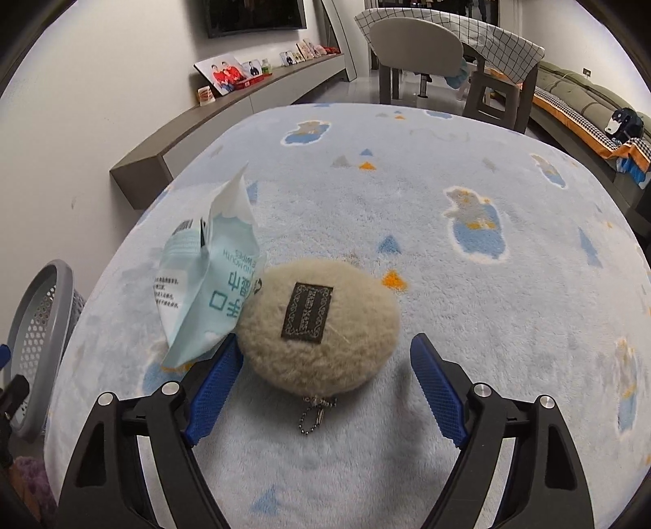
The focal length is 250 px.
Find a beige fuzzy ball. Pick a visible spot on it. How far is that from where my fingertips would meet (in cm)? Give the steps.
Where the fingertips would meet: at (328, 346), depth ≈ 12.9 cm
Beige fuzzy ball: at (362, 320), depth ≈ 9.5 cm
Forward = object depth − fingertip depth = 9.5 − 12.9 = -3.4 cm
Right of the fingertips ≈ 1.3 cm
Down from the fingertips ≈ -2.0 cm
Distance = √(forward² + right² + down²) = √((-3.4)² + 1.3² + (-2.0)²) = 4.2 cm
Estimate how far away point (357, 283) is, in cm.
10.4
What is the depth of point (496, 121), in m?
0.947
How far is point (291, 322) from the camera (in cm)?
9.5
